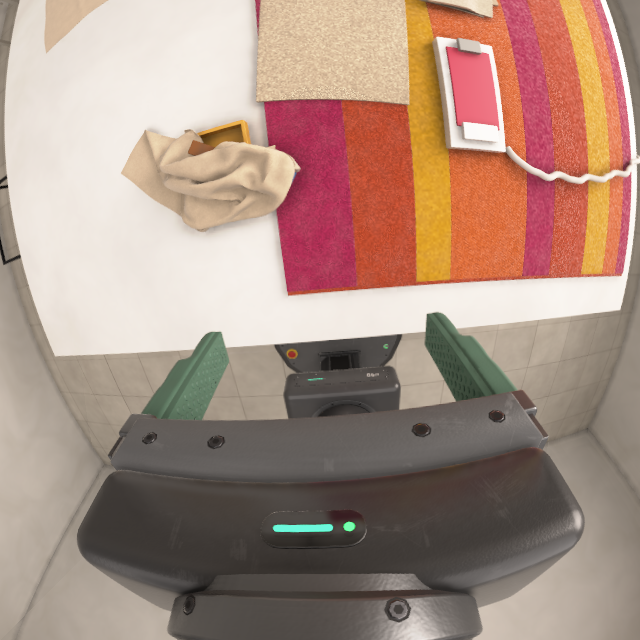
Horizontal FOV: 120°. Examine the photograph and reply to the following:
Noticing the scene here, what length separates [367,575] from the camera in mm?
34

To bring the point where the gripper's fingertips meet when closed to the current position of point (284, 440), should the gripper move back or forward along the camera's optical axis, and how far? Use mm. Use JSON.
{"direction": "back", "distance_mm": 95}

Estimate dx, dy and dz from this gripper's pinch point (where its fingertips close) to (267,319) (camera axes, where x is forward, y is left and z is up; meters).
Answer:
(0.527, 0.122, 0.011)

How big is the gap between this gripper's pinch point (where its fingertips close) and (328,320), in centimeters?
52.6

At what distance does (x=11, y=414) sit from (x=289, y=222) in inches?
92.29

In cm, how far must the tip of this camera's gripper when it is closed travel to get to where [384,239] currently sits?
48.7

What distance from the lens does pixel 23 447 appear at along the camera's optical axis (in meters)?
1.301

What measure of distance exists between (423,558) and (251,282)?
650 millimetres

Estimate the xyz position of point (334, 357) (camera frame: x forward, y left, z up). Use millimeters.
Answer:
(1264, -60, -156)

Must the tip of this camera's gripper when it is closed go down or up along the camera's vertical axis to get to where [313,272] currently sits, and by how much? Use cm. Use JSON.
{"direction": "up", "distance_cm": 10.9}

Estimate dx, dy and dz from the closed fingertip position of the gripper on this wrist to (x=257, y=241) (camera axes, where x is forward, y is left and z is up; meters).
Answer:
(0.453, 0.133, 0.174)

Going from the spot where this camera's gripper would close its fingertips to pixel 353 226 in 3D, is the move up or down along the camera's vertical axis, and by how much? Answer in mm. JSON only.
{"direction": "up", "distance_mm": 197}

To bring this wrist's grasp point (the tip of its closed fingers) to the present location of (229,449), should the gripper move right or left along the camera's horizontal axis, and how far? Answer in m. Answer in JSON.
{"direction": "left", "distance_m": 0.024}

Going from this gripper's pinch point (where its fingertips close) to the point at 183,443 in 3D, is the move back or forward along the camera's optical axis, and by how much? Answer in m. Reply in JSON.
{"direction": "back", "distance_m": 0.095}

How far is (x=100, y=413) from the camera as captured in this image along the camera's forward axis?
6.097 ft

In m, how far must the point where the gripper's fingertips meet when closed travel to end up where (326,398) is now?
0.501

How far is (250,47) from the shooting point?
438 mm

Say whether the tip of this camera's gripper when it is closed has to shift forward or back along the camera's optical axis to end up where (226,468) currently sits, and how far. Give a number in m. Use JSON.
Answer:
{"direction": "back", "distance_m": 0.102}

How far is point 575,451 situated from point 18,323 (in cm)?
444.9

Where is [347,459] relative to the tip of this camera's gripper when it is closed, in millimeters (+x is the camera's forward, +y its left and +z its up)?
(-102, -4, -20)
